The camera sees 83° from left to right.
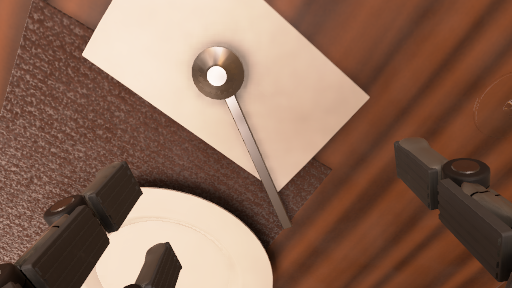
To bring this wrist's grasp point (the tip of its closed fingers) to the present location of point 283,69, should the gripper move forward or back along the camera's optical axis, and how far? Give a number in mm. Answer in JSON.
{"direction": "forward", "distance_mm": 101}

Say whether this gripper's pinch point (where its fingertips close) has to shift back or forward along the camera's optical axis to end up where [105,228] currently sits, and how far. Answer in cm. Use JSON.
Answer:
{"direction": "back", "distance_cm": 2.7}

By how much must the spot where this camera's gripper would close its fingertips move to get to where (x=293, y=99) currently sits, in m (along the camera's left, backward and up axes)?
(-0.026, -0.111, 0.064)

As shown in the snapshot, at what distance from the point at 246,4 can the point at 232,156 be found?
13.6cm

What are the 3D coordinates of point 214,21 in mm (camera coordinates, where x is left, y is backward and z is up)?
(34, -237, 100)

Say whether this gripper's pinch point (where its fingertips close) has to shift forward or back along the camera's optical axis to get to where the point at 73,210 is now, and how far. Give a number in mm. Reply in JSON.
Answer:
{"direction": "back", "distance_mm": 41}

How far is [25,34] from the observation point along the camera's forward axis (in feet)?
0.79

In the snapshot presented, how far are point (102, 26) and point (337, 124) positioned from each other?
219mm

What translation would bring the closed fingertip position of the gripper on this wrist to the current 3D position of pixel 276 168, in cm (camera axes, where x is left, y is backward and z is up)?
(-1.3, -13.9, -0.1)

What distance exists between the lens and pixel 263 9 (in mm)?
234

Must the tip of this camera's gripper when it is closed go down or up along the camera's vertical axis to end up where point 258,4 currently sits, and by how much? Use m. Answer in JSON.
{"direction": "up", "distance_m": 0.136}

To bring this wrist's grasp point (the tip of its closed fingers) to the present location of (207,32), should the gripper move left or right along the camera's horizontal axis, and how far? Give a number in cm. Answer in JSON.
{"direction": "left", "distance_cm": 4.8}

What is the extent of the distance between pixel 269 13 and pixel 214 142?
4.88 inches

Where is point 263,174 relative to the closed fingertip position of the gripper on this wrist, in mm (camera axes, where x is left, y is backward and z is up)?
(0, -138, -7)

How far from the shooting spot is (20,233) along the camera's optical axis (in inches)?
12.88

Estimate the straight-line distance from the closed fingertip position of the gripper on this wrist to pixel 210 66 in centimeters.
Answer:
12.6

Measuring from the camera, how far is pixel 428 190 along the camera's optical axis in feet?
0.39

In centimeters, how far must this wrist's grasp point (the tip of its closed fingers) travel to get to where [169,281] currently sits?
7.3

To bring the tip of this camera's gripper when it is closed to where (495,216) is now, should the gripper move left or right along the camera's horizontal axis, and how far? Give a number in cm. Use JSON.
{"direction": "right", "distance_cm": 6.4}

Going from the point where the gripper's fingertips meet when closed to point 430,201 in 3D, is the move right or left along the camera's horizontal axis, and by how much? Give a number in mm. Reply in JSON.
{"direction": "right", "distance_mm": 64}
